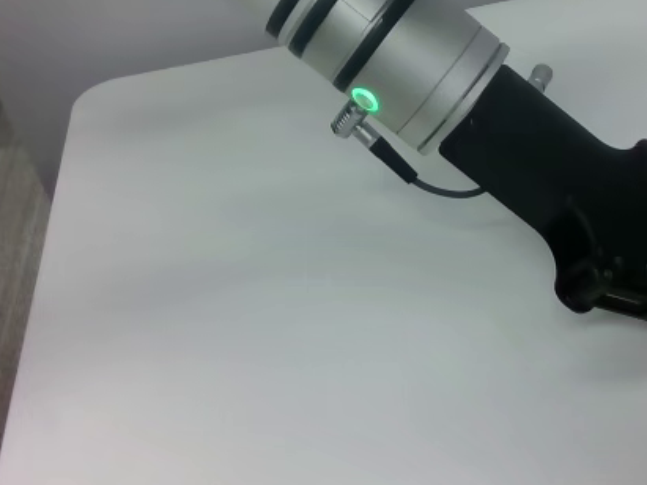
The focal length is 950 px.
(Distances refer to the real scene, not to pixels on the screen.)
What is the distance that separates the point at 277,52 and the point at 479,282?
26.1 centimetres

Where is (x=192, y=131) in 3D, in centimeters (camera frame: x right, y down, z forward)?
(-7.9, -6.7, 58.4)

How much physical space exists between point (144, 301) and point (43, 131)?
28.0cm

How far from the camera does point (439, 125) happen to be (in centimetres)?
35.4

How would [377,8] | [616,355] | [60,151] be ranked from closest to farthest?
[377,8]
[616,355]
[60,151]

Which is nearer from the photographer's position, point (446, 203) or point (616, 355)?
point (616, 355)

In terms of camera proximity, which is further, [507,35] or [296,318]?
[507,35]

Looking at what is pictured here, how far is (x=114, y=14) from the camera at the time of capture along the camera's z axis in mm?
651

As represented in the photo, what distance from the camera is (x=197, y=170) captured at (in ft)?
1.811

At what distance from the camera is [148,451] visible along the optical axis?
1.351ft

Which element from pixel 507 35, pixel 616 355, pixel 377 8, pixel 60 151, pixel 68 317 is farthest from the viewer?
pixel 60 151

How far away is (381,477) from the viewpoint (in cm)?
37.7

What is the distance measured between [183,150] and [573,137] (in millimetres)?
278

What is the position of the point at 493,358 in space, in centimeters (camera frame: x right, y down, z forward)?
(7.3, 5.0, 40.9)

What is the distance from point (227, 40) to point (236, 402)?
1.059ft

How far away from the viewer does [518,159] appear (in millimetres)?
355

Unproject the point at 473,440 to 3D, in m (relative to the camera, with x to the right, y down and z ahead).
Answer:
(0.060, 0.079, 0.381)

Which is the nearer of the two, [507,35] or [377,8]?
[377,8]

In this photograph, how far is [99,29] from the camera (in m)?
0.657

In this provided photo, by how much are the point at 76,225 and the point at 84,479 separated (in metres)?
0.172

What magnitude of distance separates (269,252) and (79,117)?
0.661 ft

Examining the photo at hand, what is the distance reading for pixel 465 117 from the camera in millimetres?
351

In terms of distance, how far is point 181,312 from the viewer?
46.9cm
